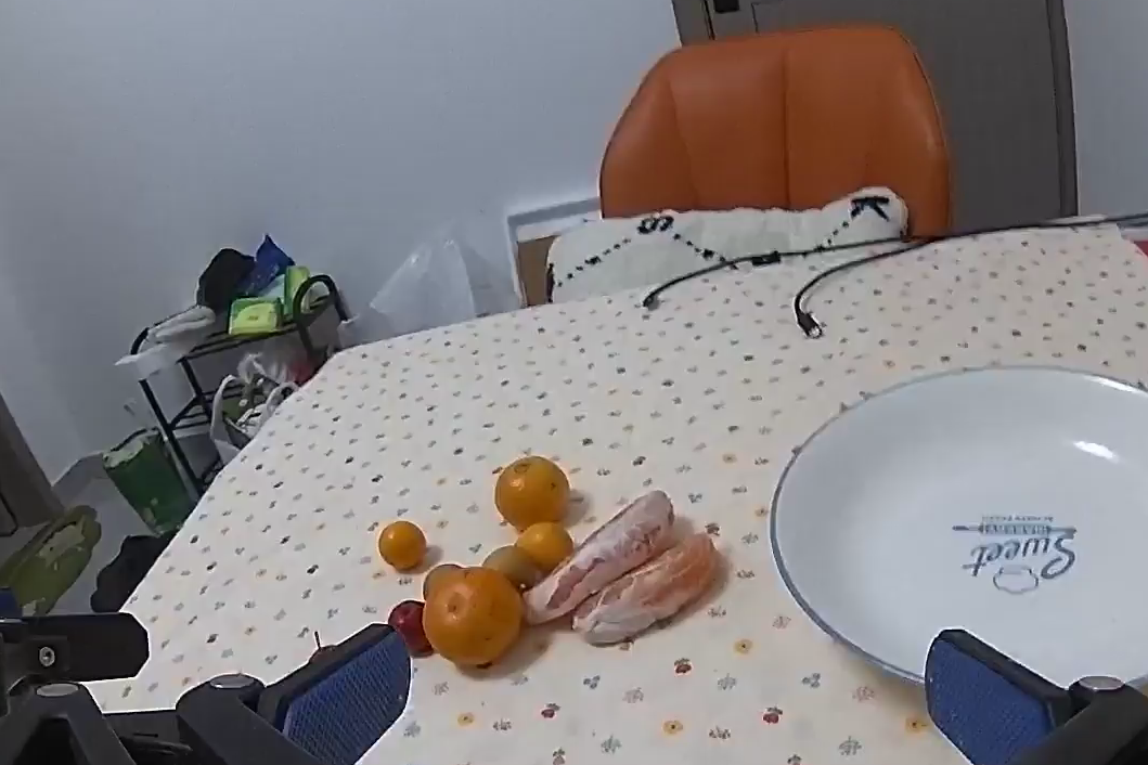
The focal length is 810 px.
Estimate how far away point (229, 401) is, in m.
1.84
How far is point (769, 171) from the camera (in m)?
1.04
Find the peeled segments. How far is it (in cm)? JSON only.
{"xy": [609, 557], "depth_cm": 34.5}
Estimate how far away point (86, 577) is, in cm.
191.2
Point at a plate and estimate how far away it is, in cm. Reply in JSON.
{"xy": [1017, 524], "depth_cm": 33.5}
